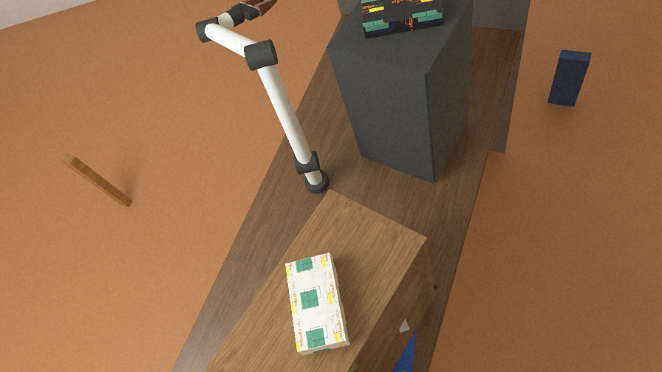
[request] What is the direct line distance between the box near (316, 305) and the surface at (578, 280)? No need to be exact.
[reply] 1.6 m
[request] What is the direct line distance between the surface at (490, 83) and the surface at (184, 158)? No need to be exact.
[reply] 1.9 m
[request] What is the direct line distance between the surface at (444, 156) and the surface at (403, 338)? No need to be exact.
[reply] 0.6 m
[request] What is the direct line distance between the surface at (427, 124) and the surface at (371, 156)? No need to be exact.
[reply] 0.4 m
